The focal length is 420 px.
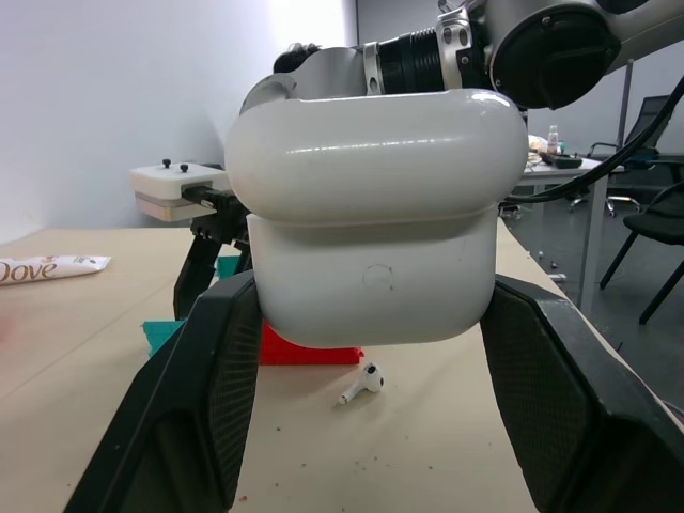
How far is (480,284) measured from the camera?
0.082 m

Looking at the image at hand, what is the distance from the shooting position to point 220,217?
24.2 cm

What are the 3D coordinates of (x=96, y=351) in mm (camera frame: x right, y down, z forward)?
(-193, 76, 336)

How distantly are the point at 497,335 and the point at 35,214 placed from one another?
91.3 centimetres

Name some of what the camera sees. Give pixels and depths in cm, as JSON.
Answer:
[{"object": "case", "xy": [374, 224], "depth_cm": 7.9}]

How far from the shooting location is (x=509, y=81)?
241 mm

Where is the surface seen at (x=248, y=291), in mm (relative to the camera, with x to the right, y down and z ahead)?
(-18, 7, 87)

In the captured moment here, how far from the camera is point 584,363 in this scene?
0.198 ft

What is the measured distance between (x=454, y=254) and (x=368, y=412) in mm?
185

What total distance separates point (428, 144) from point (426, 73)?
8.61 inches

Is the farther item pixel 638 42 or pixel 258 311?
pixel 638 42

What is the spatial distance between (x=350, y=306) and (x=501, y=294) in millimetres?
32

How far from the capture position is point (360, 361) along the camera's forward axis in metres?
0.287

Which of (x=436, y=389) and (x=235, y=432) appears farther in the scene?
(x=436, y=389)

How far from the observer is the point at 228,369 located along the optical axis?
2.73 inches

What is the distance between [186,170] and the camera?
0.783 ft

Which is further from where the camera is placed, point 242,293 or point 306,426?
point 306,426

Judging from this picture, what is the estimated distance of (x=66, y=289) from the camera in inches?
18.73
